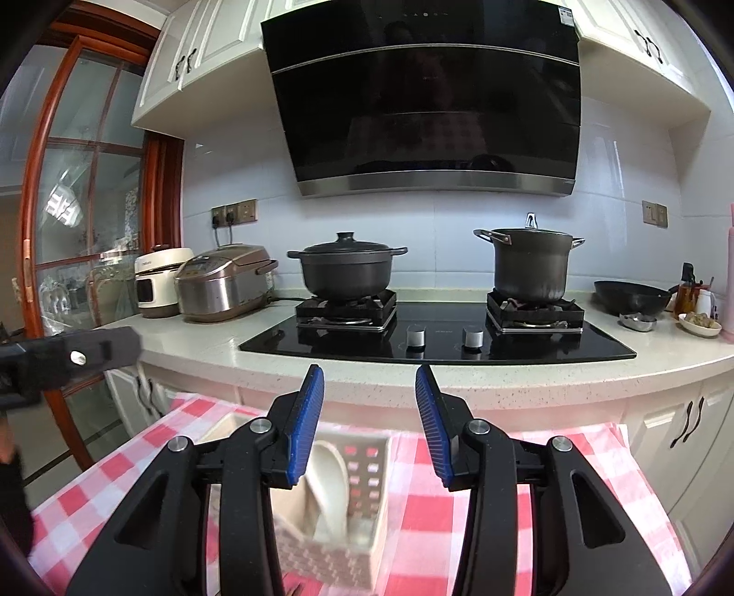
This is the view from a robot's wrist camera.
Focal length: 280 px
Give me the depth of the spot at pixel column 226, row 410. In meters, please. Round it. 0.47 m
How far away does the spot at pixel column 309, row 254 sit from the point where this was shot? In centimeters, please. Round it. 64 cm
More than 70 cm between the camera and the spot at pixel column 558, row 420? no
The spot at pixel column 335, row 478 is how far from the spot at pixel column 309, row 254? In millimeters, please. 519 mm
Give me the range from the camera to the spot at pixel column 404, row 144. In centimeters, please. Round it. 72 cm
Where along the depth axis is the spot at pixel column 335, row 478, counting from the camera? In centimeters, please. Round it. 20 cm
